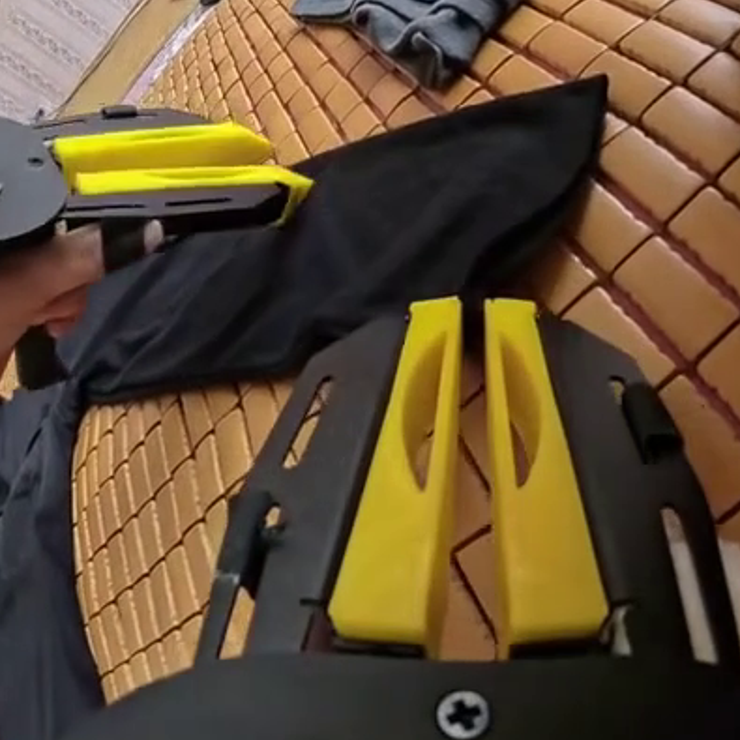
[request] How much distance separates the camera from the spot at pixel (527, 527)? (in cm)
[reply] About 7.0 centimeters.
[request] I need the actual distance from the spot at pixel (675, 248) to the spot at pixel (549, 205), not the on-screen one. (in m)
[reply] Roughly 0.056 meters in a straight line.
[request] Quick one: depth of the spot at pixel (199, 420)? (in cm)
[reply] It's roughly 34.4 centimeters from the lens.
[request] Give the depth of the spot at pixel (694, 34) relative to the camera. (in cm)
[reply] Roughly 17.6 centimeters.
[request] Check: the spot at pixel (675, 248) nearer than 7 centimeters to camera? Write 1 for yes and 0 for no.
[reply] 0
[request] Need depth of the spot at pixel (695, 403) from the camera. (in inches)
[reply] Approximately 5.8 inches.
